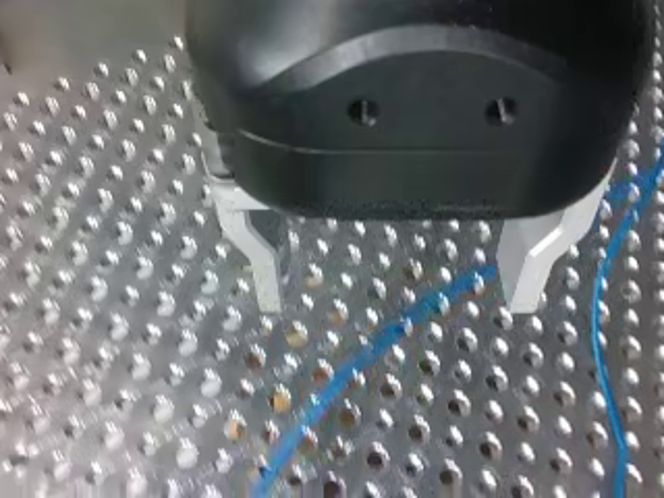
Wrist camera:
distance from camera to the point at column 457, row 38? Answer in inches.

2.7 inches.

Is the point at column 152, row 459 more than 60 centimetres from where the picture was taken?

Nope.

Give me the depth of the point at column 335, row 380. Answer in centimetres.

25.3 centimetres.

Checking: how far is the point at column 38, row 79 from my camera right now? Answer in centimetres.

31.3 centimetres.

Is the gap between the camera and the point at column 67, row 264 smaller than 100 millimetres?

Nope.

